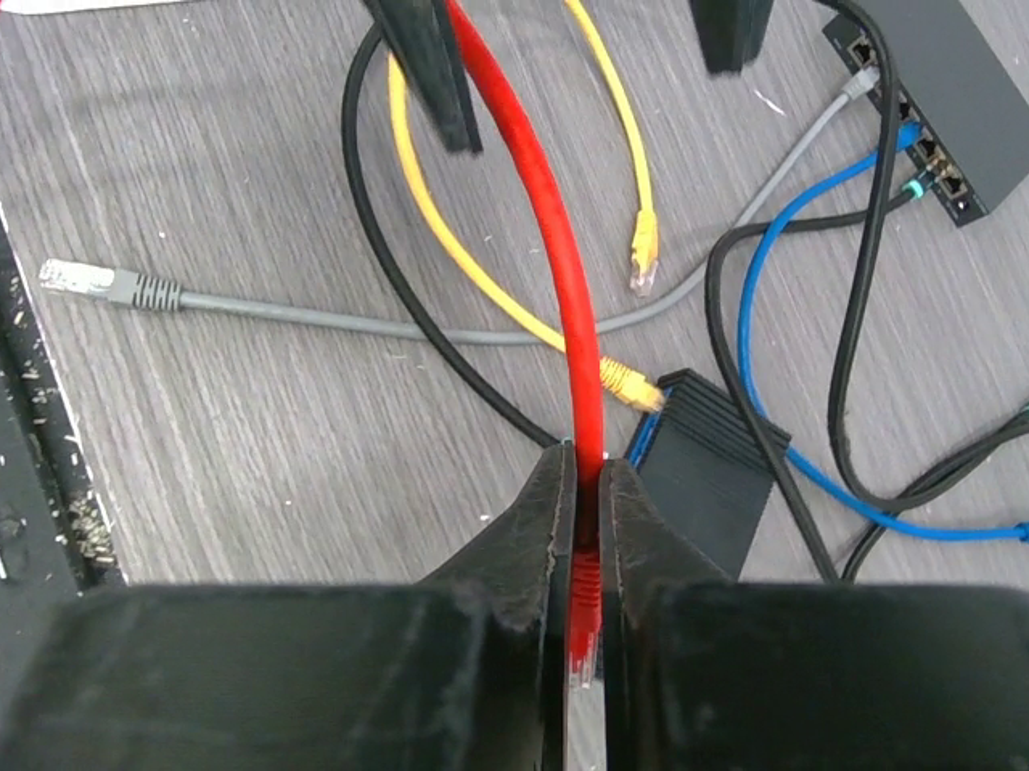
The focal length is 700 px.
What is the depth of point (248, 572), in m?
0.259
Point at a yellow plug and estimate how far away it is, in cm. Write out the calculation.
Location: (643, 228)
Opposite edges: (644, 209), (644, 296)
Apparent span = 296 - 209 = 87 px
True span ≈ 4.5 cm
Depth = focal length × true span / apparent span = 700 × 4.5 / 87 = 36.2 cm
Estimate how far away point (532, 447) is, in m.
0.313
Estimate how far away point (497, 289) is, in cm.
30.3
